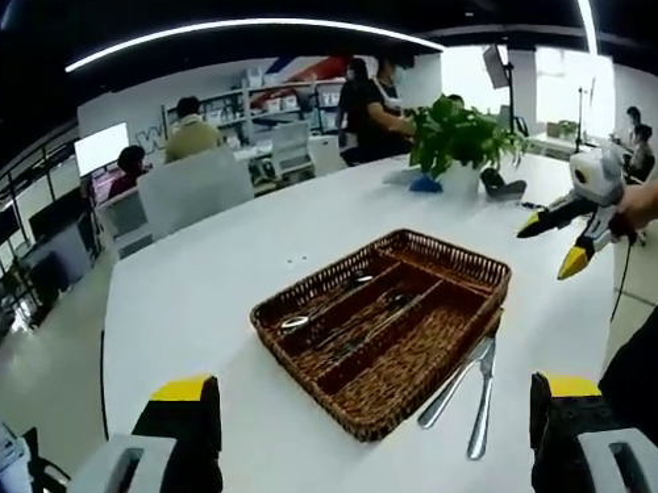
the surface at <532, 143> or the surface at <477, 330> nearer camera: the surface at <477, 330>
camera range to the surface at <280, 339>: 13.3 inches
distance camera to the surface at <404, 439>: 9.0 inches
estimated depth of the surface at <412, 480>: 7.3 inches
